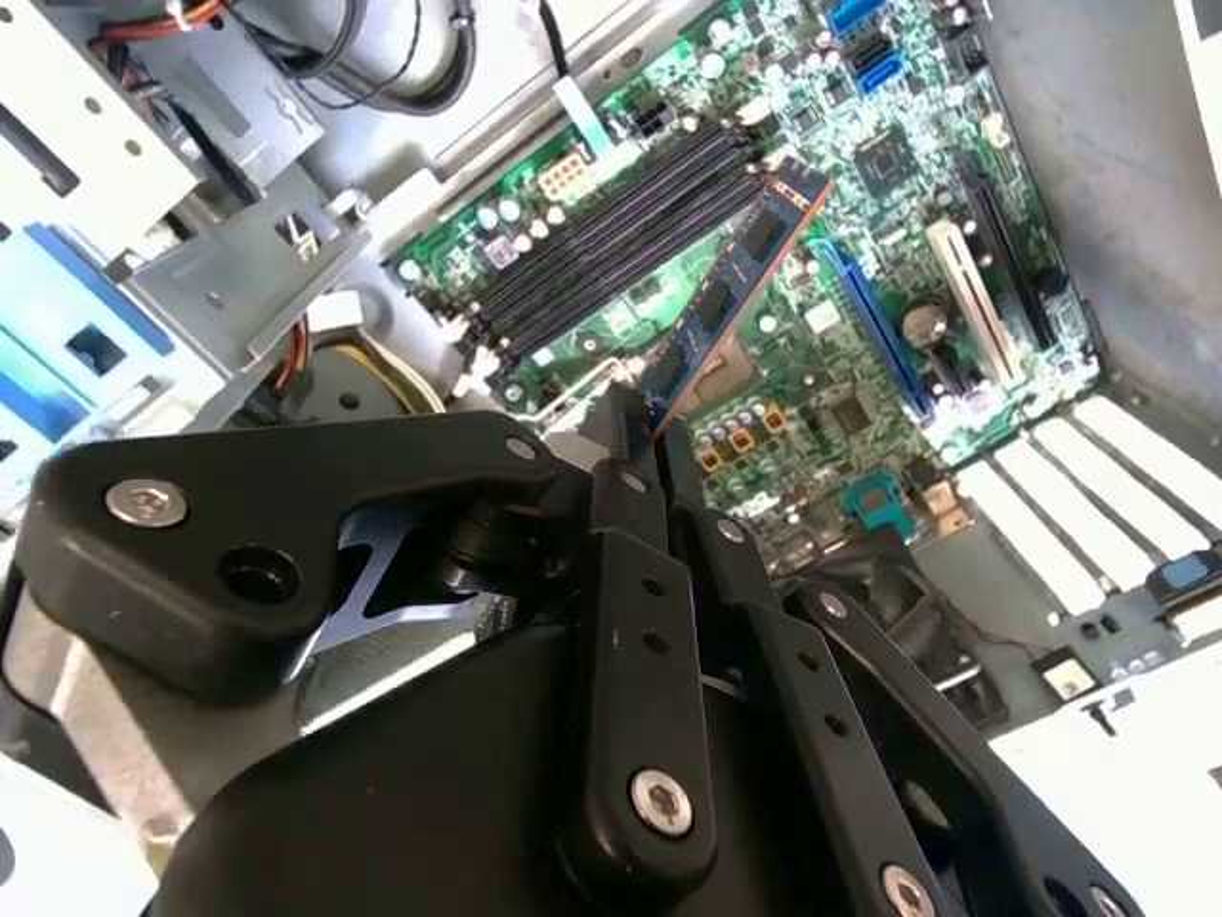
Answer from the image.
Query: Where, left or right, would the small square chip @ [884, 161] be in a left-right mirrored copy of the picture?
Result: left
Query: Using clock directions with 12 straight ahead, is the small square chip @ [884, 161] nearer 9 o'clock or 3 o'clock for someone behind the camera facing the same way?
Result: 3 o'clock
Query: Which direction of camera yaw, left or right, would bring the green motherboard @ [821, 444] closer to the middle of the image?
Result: right
